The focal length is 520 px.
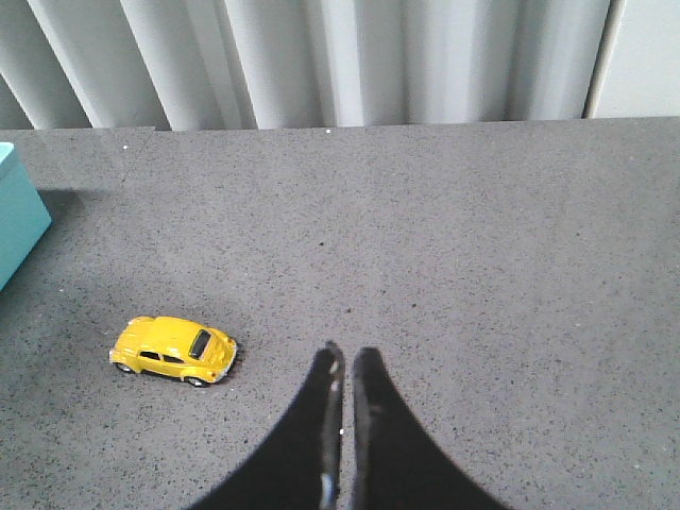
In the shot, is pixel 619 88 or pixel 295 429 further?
pixel 619 88

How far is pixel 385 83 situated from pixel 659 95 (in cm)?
31.6

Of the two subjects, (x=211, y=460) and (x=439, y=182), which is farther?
(x=439, y=182)

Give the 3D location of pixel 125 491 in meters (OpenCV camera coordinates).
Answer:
(-0.161, 0.183, 0.388)

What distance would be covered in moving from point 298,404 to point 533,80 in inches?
24.69

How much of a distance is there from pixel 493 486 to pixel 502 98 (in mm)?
469

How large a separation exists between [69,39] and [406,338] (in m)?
0.565

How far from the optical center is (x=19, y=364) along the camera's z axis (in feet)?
1.566

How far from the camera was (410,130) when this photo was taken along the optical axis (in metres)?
0.665

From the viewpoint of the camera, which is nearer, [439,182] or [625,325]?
[625,325]

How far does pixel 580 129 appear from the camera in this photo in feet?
2.046

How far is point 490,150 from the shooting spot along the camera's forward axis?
2.025ft

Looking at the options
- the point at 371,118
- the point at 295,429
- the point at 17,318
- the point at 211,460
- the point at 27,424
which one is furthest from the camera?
the point at 371,118

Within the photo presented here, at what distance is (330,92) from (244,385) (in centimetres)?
39.9

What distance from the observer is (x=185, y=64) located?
671mm

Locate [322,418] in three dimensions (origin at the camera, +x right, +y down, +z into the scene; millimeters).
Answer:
(-3, 28, 84)

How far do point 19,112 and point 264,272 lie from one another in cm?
51.5

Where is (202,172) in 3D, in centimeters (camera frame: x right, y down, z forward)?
(-17.7, -8.9, 65.1)

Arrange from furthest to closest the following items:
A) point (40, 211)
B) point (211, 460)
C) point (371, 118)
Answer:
point (371, 118) → point (40, 211) → point (211, 460)

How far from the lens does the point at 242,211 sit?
590 mm

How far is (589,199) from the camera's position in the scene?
0.542 meters

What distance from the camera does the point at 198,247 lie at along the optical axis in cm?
56.0

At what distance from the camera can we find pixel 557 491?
35.5cm
